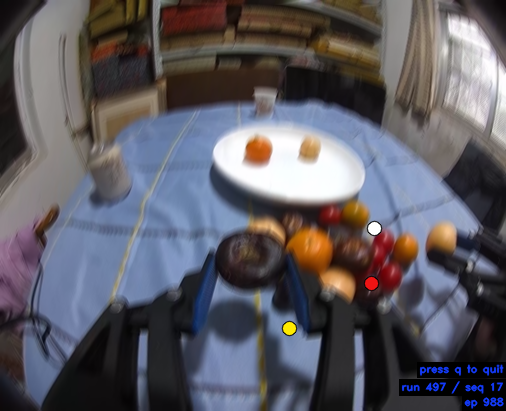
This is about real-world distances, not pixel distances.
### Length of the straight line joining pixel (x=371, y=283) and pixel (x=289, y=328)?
88 mm

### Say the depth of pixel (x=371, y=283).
150 mm

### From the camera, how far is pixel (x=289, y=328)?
146 mm

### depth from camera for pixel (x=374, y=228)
234 mm

